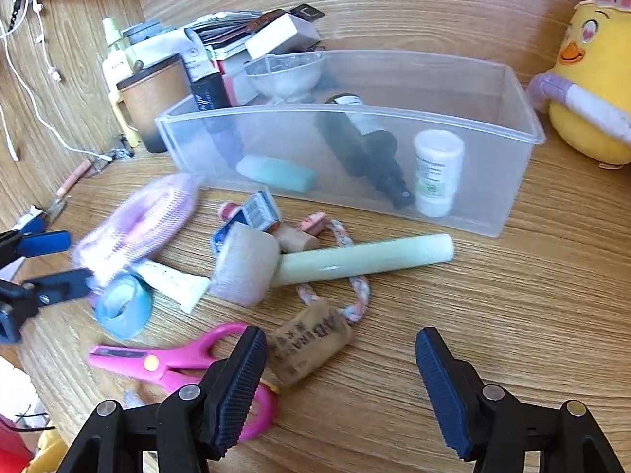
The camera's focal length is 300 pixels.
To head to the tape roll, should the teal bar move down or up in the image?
down
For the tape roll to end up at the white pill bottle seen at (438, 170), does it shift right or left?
right
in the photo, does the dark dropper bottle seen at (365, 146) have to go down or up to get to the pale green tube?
down
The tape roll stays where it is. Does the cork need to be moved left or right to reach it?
left
